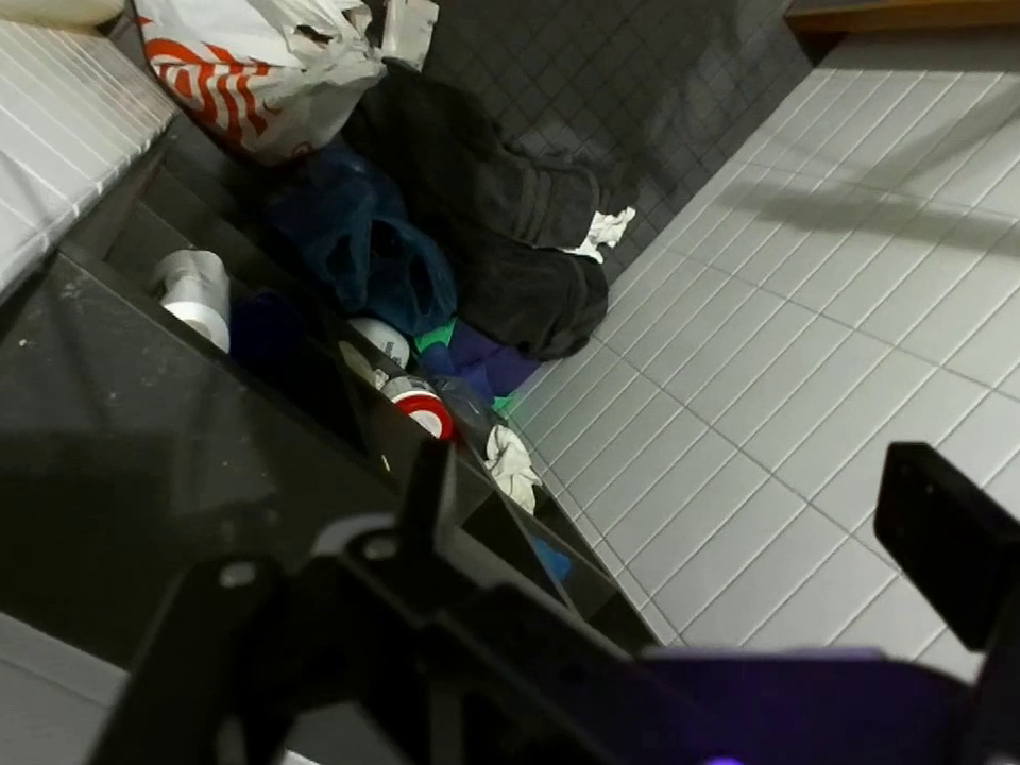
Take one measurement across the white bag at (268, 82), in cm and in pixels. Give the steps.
Physical size ~ 32.2 cm
Opposite edges: (163, 82), (375, 82)
Size in the image = 375 - 163 = 212 px
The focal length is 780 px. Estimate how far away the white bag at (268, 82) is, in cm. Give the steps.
Distance from the camera = focal length * physical size / size in the image = 780 * 32.2 / 212 = 118.5 cm
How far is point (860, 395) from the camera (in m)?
1.031
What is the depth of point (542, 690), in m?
0.080
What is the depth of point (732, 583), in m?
0.983
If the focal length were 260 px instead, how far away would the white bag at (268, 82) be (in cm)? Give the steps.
Distance from the camera = focal length * physical size / size in the image = 260 * 32.2 / 212 = 39.5 cm
